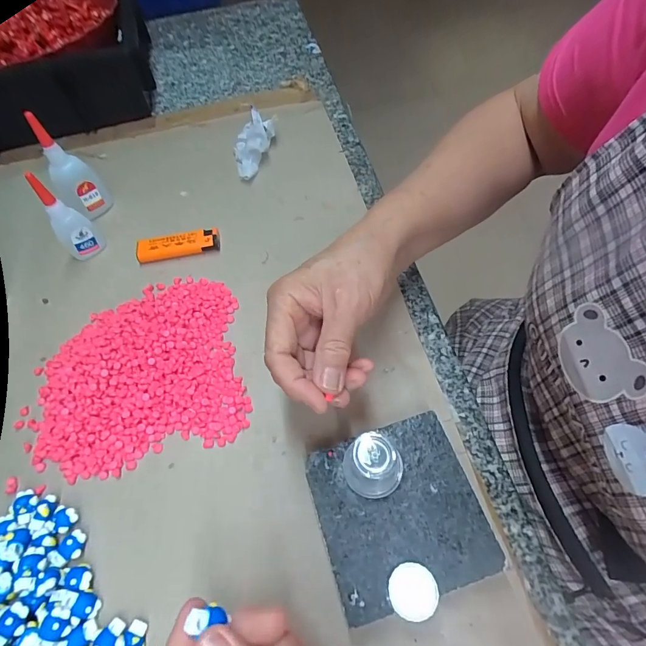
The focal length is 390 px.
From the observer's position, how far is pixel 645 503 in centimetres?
17.7

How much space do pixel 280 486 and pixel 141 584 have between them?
0.340 feet

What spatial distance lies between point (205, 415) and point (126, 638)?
0.444ft

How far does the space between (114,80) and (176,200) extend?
20.6 centimetres

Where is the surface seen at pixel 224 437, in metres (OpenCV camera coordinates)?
(-0.074, 0.085, 0.287)

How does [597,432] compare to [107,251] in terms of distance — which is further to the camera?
[107,251]

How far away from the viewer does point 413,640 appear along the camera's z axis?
0.720 ft

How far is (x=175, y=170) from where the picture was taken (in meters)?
0.46

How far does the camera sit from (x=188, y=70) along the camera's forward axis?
609 mm

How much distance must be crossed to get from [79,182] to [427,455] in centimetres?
42.6

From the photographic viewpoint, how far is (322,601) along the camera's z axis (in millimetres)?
235

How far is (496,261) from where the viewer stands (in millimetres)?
684

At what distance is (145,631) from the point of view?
9.09 inches

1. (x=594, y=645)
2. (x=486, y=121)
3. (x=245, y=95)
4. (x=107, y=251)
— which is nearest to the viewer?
(x=594, y=645)

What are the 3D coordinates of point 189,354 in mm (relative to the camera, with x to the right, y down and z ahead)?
(-111, 26, 320)

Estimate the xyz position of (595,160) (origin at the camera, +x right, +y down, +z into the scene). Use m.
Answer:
(0.153, -0.091, 0.217)

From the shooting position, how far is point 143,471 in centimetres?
28.1

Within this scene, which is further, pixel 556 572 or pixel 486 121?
pixel 486 121

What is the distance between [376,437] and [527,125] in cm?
28.6

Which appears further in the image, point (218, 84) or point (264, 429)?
point (218, 84)

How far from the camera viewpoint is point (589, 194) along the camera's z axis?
213mm

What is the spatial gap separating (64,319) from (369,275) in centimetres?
34.1

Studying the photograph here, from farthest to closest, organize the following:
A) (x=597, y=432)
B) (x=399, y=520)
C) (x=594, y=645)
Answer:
(x=594, y=645) → (x=399, y=520) → (x=597, y=432)
